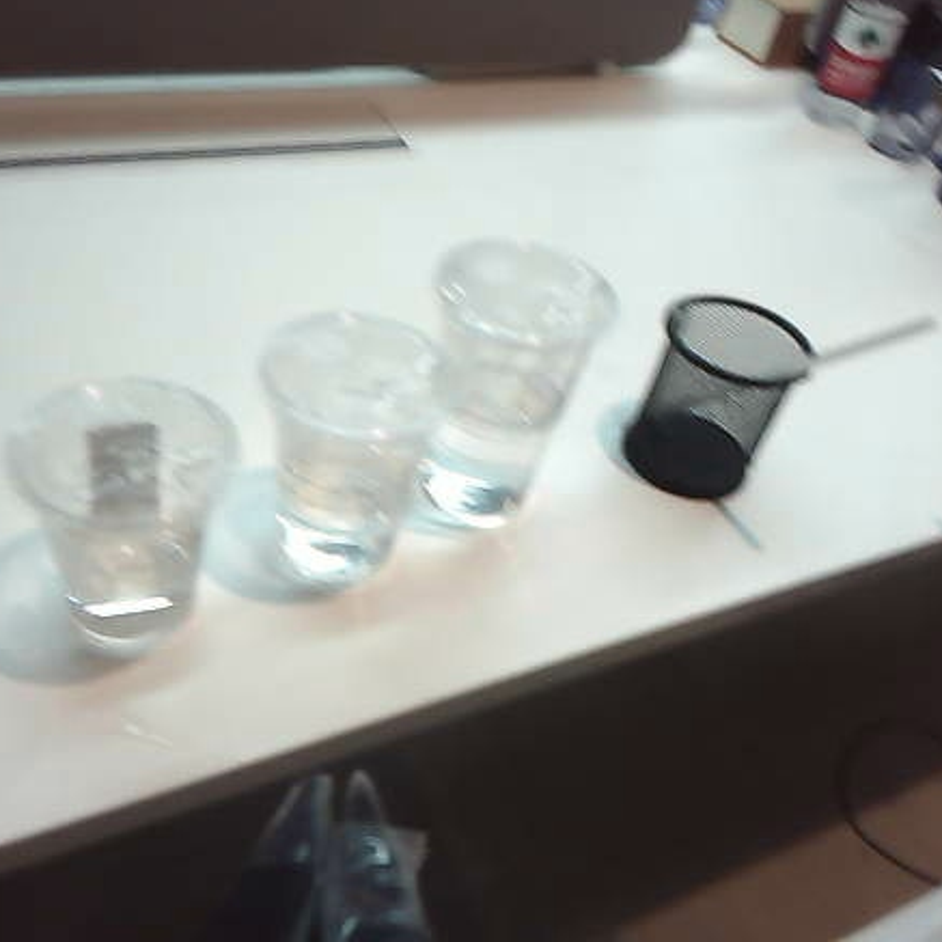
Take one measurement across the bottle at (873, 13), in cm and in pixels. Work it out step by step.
Physical size ≈ 6.8 cm
Edges: (847, 1), (903, 28)
Size in pixels = √((903 - 847)² + (28 - 1)²) = 62 px
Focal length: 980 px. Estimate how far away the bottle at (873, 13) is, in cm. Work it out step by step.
Depth = focal length · physical size / size in pixels = 980 · 6.8 / 62 = 107.5 cm
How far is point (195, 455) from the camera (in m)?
0.432
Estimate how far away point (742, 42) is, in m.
1.312
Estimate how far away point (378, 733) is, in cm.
46.8
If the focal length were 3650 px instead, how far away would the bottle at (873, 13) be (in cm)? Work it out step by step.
Depth = focal length · physical size / size in pixels = 3650 · 6.8 / 62 = 400.3 cm
